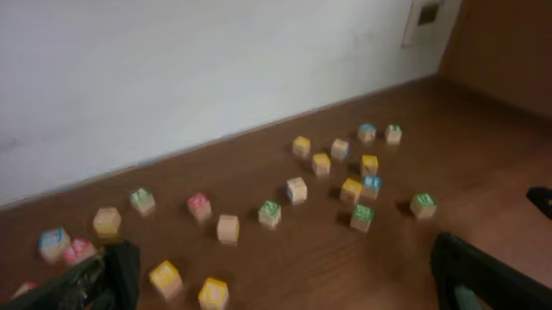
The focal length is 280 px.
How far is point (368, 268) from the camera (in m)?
0.443
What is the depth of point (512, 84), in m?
0.844
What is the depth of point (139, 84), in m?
0.542
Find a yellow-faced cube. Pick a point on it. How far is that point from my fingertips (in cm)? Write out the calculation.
Where the fingertips would meet: at (273, 254), depth ≈ 9.5 cm
Yellow-faced cube: at (351, 189), depth ≈ 53.4 cm
Forward = object depth − fingertip depth = 53.4 − 9.5 = 43.9 cm
Right of the fingertips ≈ 14.4 cm
Down from the fingertips ≈ 3.0 cm
Straight-line distance = √(forward² + right² + down²) = √(43.9² + 14.4² + 3.0²) = 46.3 cm
